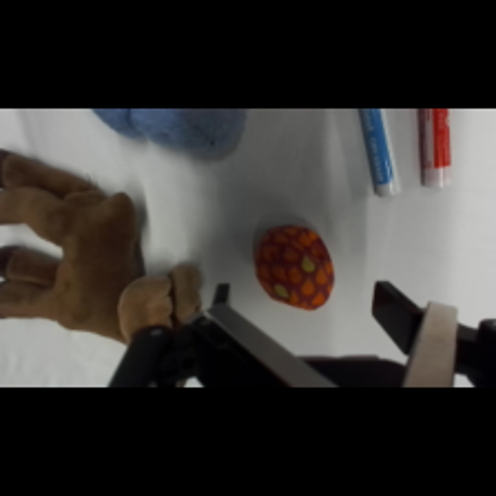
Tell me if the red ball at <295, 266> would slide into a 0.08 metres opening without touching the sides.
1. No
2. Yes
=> 2. Yes
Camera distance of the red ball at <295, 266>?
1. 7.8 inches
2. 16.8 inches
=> 1. 7.8 inches
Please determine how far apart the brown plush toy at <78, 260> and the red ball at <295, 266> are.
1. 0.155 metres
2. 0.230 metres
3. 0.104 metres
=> 1. 0.155 metres
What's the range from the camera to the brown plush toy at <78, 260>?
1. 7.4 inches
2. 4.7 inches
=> 1. 7.4 inches
